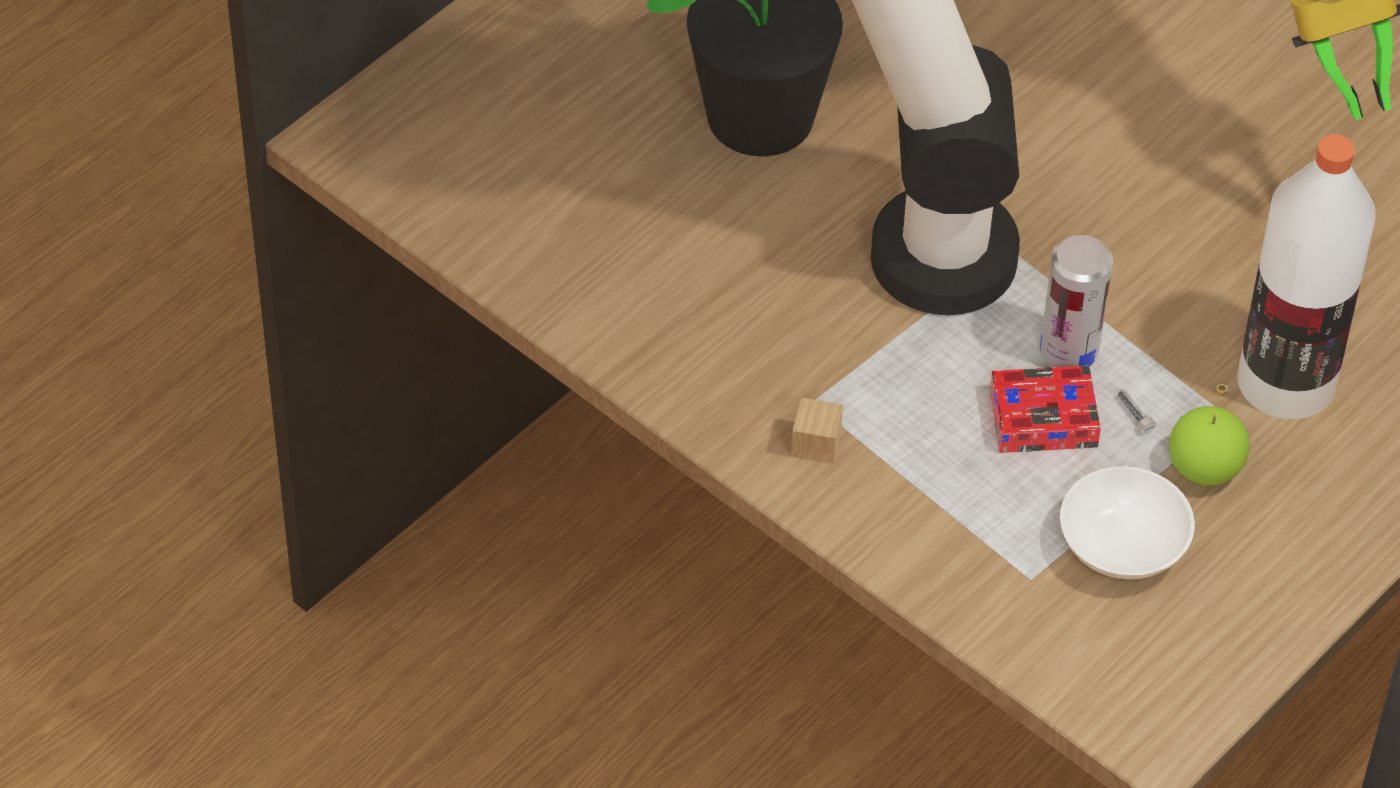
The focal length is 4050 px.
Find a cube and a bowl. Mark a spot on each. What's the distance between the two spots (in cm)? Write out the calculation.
Cube: at (817, 430), depth ≈ 350.0 cm
Bowl: at (1127, 522), depth ≈ 348.6 cm
Difference across the image ≈ 27.8 cm
Depth difference = 350.0 − 348.6 = 1.4 cm
Distance = √(difference across the image² + depth difference²) = √(27.8² + 1.4²) = 27.8 cm
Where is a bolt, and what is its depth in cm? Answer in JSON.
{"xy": [1142, 419], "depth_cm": 354.2}
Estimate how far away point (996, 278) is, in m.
3.612
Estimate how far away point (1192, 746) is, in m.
3.353
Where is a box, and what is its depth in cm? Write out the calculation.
Pixel: (1044, 409)
Edges: (993, 412), (1096, 406)
Span in pixels = √((1096 − 993)² + (412 − 406)²) = 103 px
True span ≈ 9.0 cm
Distance from the camera = focal length × true span / span in pixels = 4050 × 9.0 / 103 = 353.9 cm
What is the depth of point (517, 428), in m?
4.468
